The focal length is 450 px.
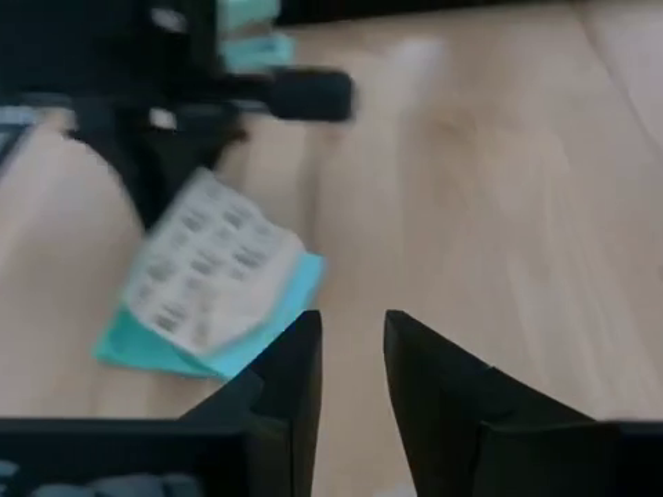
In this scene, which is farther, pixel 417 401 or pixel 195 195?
pixel 195 195

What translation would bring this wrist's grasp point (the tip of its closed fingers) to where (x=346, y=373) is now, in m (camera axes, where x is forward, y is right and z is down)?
(0.085, 0.001, 0.035)

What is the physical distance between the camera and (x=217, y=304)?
8.13 inches

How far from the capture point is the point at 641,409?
17.5 cm

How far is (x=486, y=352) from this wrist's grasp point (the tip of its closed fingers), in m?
0.108

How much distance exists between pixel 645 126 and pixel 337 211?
0.188m

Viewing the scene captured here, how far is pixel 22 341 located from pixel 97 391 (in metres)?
0.057

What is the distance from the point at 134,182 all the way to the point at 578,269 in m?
0.215

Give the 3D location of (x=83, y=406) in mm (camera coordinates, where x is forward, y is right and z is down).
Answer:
(195, -112, 72)

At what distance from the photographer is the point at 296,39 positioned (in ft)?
1.226

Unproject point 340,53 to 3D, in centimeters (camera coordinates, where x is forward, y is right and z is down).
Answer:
(35.4, 0.7, -15.5)

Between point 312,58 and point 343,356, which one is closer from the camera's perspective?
point 343,356

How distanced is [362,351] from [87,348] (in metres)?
0.134

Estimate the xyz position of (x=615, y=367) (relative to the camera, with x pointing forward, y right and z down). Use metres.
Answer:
(0.186, 0.115, 0.048)

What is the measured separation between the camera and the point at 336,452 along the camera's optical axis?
0.574 feet

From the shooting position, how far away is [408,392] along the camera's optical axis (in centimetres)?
8.7

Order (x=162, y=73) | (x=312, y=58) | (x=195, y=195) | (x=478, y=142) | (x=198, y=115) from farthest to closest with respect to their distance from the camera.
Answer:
(x=312, y=58)
(x=478, y=142)
(x=195, y=195)
(x=198, y=115)
(x=162, y=73)

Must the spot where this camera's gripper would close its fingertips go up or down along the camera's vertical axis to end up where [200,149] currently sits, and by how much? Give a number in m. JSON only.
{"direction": "up", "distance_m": 0.066}

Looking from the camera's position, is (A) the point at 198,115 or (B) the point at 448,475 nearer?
(B) the point at 448,475

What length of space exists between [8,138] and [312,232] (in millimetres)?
266

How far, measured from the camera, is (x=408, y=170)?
0.874 ft

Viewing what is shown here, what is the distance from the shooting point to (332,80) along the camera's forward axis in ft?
0.591

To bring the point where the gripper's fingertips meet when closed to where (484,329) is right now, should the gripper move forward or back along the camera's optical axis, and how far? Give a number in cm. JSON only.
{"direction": "forward", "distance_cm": 9.2}

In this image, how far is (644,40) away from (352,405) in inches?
12.84

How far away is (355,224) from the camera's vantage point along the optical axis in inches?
9.65

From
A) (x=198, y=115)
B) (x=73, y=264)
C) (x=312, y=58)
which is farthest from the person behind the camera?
(x=312, y=58)

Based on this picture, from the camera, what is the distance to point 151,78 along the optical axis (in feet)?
0.532
